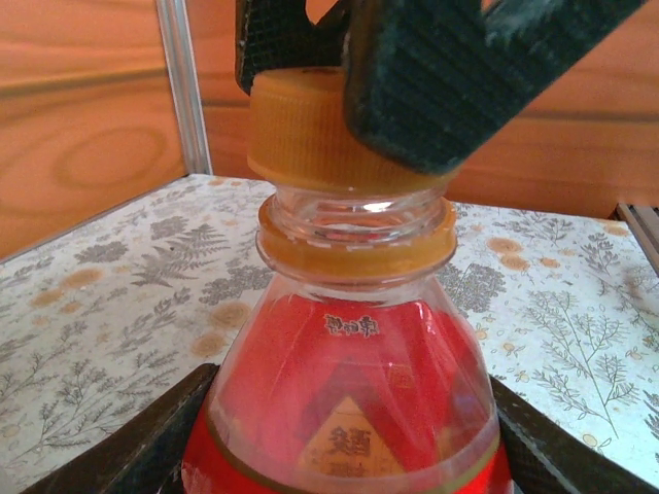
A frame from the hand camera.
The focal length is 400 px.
pixel (587, 269) z distance from camera:
0.431 metres.
pixel (519, 447) depth (from camera):
0.063 metres.
pixel (208, 245) range from camera:
0.503 metres.
spatial distance pixel (208, 245) to pixel (519, 447):
0.478 metres.
pixel (612, 385) distance to camera:
0.290 metres.
pixel (517, 225) camera depth:
0.531 metres.
